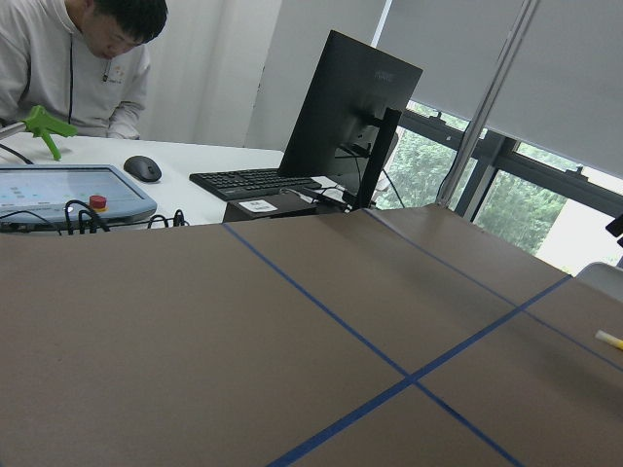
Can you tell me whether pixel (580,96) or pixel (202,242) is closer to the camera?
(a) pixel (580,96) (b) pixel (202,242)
b
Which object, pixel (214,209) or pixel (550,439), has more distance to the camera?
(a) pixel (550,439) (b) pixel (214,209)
b
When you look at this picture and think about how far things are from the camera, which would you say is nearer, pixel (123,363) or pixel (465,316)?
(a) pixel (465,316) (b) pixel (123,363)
b
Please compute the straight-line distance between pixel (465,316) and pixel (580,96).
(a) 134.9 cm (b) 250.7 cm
a
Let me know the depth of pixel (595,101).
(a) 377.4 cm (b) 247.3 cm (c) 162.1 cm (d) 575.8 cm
c
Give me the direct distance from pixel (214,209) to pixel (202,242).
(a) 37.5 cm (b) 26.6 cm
a
